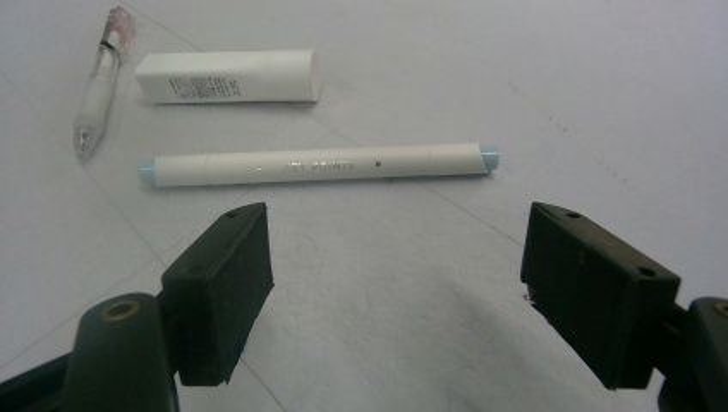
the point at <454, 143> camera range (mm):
171
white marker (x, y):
<318, 162>
